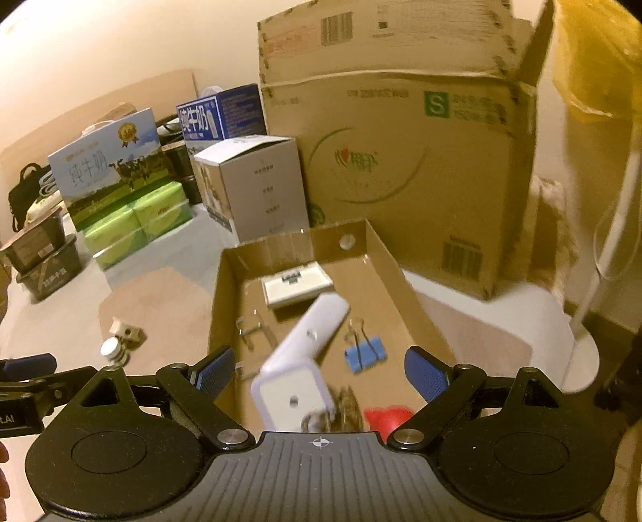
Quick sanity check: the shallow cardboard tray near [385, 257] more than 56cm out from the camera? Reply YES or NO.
NO
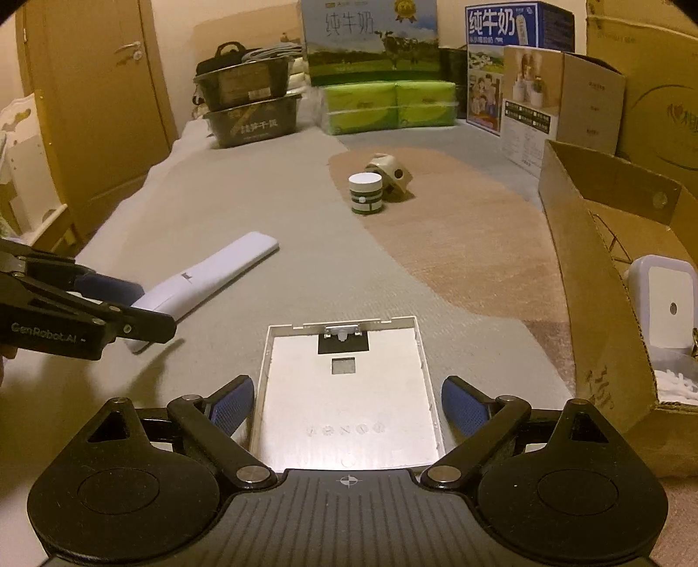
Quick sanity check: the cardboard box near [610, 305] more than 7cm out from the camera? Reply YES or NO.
YES
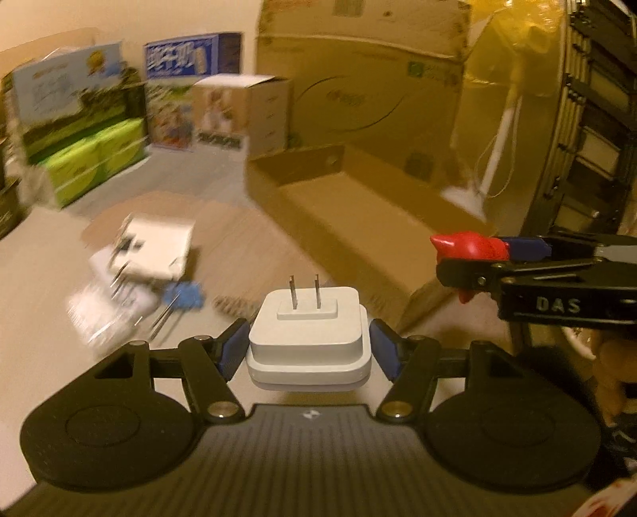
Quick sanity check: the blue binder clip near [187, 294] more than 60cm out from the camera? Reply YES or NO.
NO
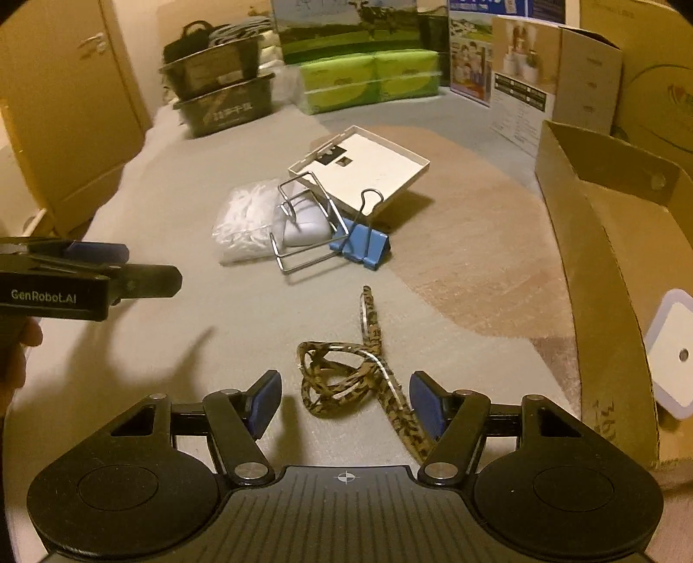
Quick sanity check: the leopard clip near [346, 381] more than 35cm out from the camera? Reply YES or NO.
NO
